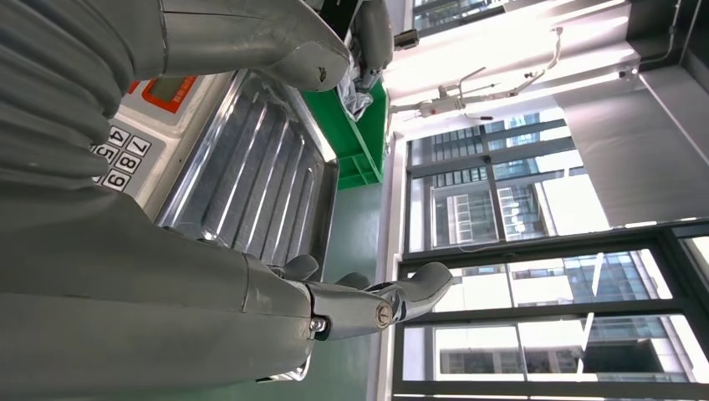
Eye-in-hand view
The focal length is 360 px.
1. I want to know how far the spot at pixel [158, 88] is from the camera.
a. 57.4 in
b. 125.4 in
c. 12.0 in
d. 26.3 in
c
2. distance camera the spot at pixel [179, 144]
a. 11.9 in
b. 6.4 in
a
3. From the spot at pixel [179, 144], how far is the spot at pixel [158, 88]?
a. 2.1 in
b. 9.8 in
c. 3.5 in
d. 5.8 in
a
